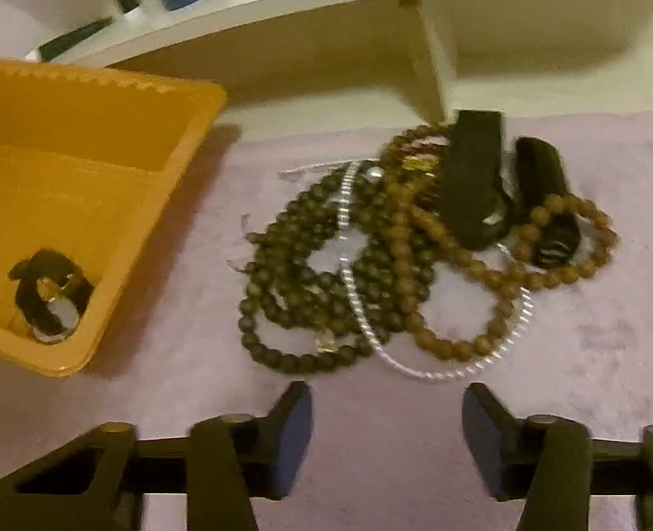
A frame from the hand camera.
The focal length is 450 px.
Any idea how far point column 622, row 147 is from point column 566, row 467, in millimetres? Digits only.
204

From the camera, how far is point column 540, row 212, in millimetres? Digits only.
182

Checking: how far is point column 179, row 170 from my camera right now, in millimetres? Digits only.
252

